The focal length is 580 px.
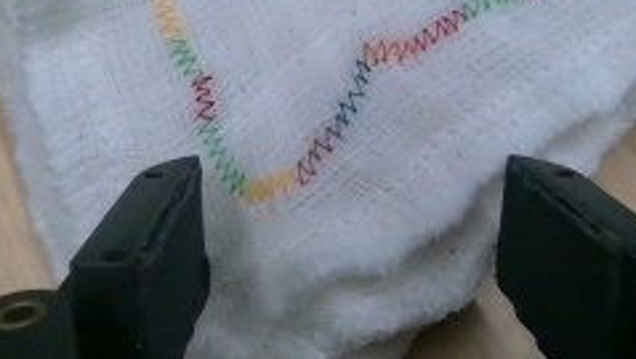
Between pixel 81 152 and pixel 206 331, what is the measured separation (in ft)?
0.116

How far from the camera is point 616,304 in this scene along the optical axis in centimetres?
6.6

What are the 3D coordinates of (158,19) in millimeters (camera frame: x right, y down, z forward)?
(-33, -33, 116)

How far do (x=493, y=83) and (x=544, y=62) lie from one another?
0.013 metres

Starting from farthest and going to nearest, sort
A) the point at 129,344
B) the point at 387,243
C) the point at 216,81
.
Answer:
1. the point at 216,81
2. the point at 387,243
3. the point at 129,344

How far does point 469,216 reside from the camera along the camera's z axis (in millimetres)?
94

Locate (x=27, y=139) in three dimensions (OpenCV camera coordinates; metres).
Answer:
(-0.060, -0.008, 0.118)

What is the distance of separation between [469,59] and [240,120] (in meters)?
0.046

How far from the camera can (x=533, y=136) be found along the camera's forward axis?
0.311ft

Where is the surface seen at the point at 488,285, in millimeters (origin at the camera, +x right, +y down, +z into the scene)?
(34, 21, 117)

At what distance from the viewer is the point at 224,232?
9.7cm

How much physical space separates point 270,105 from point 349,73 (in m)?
0.017

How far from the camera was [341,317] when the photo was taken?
97 millimetres

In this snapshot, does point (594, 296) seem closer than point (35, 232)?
Yes

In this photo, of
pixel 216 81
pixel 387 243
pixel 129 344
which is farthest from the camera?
pixel 216 81

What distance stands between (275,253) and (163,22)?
0.053 metres

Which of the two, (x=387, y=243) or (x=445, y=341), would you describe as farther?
(x=445, y=341)

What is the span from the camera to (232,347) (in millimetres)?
89

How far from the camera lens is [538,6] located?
118 mm

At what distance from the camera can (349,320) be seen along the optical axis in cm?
9.7

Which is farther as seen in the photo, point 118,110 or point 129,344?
point 118,110

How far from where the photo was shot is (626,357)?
0.222ft

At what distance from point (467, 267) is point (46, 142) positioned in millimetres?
72
